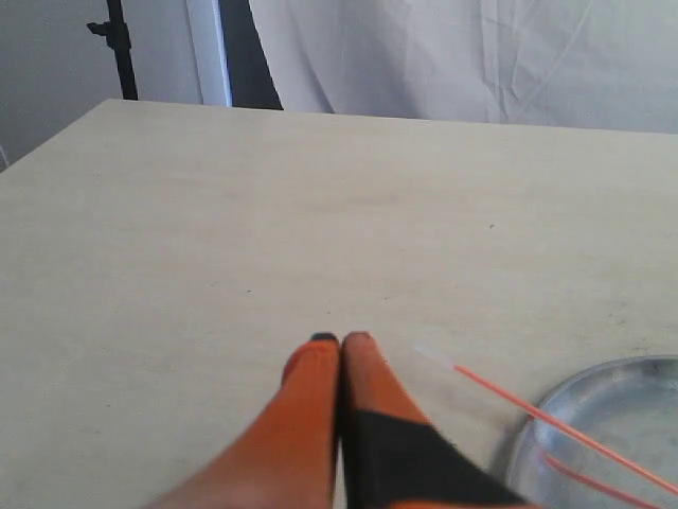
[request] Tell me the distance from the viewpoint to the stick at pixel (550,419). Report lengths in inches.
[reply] about 11.5 in
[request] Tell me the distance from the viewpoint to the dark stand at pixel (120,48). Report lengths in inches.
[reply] about 30.4 in
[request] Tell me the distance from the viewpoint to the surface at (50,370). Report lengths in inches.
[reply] about 13.1 in
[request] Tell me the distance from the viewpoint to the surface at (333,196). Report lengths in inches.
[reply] about 19.8 in
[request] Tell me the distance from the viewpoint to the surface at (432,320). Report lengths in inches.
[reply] about 14.5 in
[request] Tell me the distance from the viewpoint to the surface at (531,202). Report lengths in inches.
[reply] about 19.6 in
